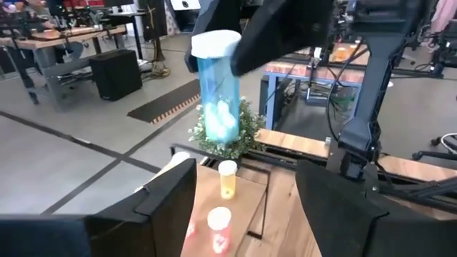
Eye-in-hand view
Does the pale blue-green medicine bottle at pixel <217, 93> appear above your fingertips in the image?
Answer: yes
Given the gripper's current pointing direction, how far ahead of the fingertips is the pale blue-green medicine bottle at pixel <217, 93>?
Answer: approximately 2.3 centimeters
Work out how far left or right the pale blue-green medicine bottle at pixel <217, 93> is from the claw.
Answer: left by 1.7 centimeters
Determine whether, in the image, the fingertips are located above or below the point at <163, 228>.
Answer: above
